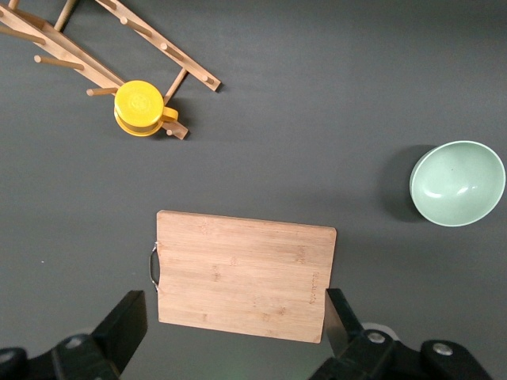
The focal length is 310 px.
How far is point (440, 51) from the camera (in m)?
0.472
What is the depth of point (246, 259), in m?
0.570
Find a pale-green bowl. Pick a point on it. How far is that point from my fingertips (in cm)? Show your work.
Where the fingertips would meet: pixel (236, 309), depth: about 16.4 cm
Pale-green bowl: pixel (458, 178), depth: about 50.0 cm
Forward = object depth - fingertip depth = 50.0 - 16.4 = 33.6 cm
Right of the fingertips: about 34.3 cm
Down from the fingertips: about -8.7 cm
Straight-line distance = sqrt(forward^2 + right^2 + down^2) = sqrt(33.6^2 + 34.3^2 + (-8.7)^2) = 48.8 cm
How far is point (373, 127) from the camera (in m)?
0.507
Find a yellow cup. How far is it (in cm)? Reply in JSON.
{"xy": [141, 114], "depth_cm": 43.6}
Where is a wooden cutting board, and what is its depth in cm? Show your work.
Location: (243, 276)
Opposite edges: (160, 268), (328, 285)
Apparent size = sqrt((328 - 160)^2 + (285 - 268)^2) = 169 px
Physical size: about 32.2 cm
Depth = focal length * physical size / apparent size = 310 * 32.2 / 169 = 59.1 cm
